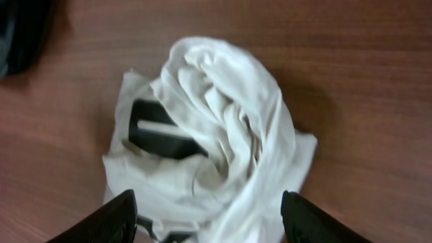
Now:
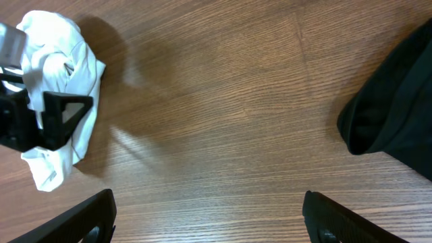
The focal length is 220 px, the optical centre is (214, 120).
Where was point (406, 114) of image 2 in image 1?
out of view
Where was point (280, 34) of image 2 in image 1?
out of view
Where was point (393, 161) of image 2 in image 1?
out of view
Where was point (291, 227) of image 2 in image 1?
out of view
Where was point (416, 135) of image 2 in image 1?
out of view
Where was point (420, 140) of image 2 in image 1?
out of view
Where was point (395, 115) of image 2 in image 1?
out of view
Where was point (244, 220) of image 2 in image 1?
out of view
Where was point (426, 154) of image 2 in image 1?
out of view
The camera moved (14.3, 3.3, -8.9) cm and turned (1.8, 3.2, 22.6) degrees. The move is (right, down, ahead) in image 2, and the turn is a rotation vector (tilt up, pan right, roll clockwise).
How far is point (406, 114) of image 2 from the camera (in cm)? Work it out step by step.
In image 1: out of view, so can't triangulate
Depth by eye ≈ 20.2 cm
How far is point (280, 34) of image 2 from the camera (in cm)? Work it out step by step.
In image 1: out of view, so can't triangulate
Depth by eye ≈ 24.4 cm
